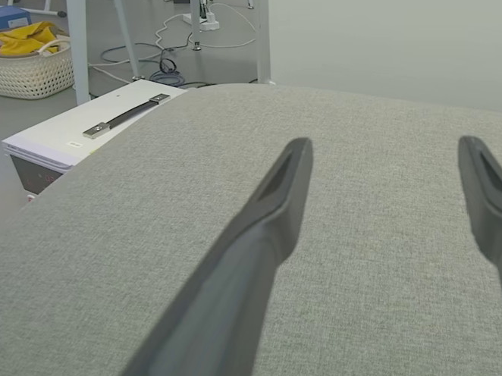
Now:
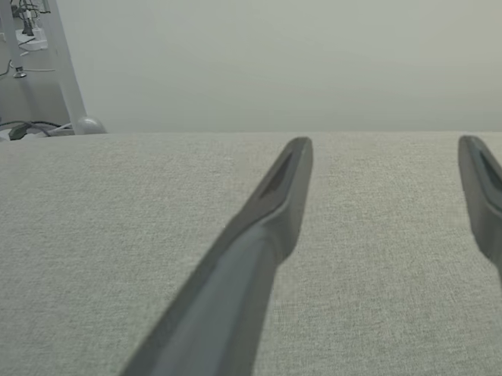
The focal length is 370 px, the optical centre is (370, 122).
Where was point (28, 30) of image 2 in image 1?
[202, 14]
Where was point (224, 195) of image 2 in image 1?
[406, 134]
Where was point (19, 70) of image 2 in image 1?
[196, 44]
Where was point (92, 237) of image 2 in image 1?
[323, 143]
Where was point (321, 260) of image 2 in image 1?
hidden
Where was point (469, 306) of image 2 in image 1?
out of view
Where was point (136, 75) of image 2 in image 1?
[313, 50]
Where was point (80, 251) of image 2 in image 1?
[318, 150]
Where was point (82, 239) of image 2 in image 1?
[318, 143]
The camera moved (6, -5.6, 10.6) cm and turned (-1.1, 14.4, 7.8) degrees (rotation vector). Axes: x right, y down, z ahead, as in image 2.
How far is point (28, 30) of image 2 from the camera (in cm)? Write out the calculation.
In image 1: (202, 14)
Lens distortion: too large to triangulate
Estimated depth: about 153.1 cm
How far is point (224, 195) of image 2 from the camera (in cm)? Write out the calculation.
In image 1: (406, 134)
Lens distortion: small
Corrected for the turn = (406, 134) rotated by (1.1, -14.4, -7.8) degrees = (314, 128)
Disparity in x = 314 - 224 = 90 px
Pixels from centre = 314 - 370 = -56 px
Depth = (focal length * move right - pixels from centre * move ahead) / disparity = (370 * 6 - (-56) * 10.6) / 90 = (2220 - (-593.6)) / 90 = 2813.6 / 90 = 31.3 cm
